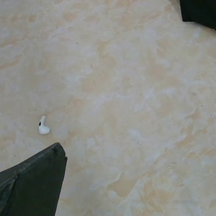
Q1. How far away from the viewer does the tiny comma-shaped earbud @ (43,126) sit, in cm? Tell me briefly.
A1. About 41.5 centimetres from the camera.

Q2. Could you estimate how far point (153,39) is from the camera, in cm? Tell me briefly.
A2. It's 46.8 centimetres away.

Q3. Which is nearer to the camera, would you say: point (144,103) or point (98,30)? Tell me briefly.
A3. point (144,103)

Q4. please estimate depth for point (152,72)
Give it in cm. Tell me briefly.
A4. The depth is 43.5 centimetres.

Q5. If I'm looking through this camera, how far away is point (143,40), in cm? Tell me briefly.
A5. About 47.0 centimetres.

